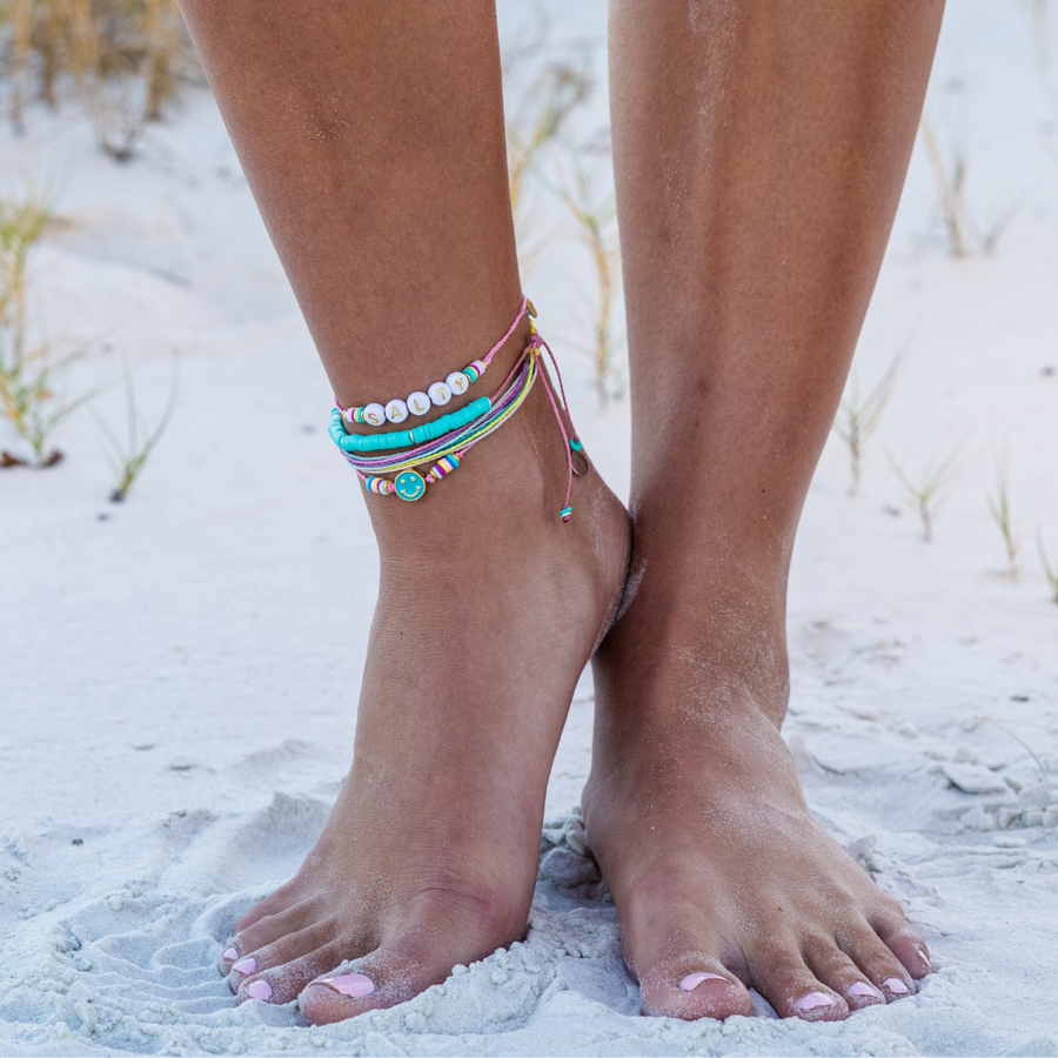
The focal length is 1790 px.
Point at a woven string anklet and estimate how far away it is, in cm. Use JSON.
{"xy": [450, 427], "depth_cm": 51.5}
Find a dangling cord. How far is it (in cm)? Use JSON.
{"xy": [557, 416], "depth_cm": 56.1}
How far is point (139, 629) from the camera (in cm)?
72.9
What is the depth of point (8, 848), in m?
0.545
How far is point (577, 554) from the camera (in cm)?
56.0
